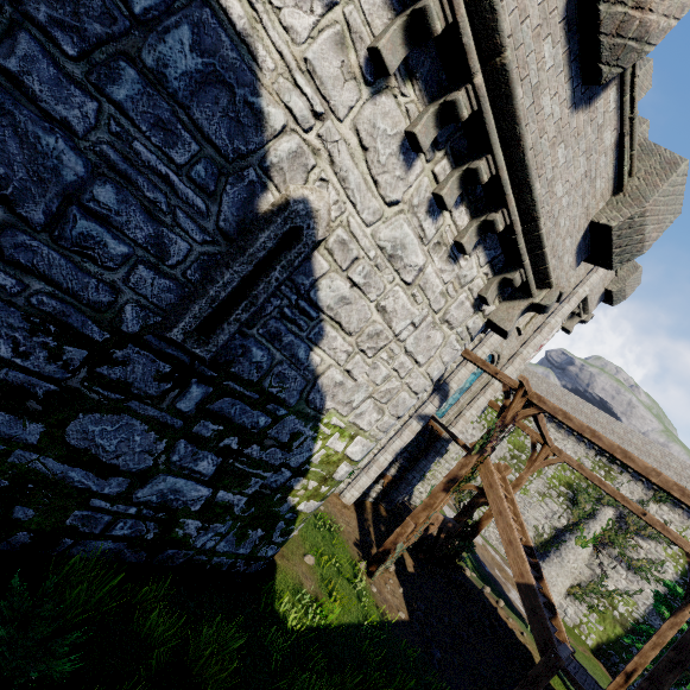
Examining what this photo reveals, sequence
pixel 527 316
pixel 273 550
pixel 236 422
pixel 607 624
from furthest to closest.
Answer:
pixel 607 624
pixel 527 316
pixel 273 550
pixel 236 422

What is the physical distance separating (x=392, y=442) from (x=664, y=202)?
11.4 meters

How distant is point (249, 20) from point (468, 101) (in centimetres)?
269

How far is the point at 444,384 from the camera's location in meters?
15.5

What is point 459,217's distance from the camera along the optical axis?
6074 millimetres

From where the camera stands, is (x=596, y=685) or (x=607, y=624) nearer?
(x=596, y=685)

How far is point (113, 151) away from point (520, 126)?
488 cm

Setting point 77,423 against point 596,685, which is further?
point 596,685

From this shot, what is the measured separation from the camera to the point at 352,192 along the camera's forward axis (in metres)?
4.87

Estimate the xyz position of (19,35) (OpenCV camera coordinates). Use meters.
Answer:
(-2.38, -2.27, 2.85)

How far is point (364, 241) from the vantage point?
5.32 m

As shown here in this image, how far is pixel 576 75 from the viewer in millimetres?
5258

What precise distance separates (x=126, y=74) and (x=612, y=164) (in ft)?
24.9

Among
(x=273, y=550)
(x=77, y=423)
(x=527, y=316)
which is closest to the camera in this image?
(x=77, y=423)

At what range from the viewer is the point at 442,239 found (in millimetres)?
6108

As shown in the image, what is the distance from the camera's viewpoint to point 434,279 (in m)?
6.46

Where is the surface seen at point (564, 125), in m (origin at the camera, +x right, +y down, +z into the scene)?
(3.27, -3.26, 5.61)

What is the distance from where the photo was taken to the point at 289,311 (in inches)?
206

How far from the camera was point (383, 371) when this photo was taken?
6906 millimetres

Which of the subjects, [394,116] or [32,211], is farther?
[394,116]

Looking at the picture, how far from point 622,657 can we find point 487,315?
3484 centimetres

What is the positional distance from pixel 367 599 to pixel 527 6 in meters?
12.3

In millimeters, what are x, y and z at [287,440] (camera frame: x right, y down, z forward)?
(-956, 1615, 6443)
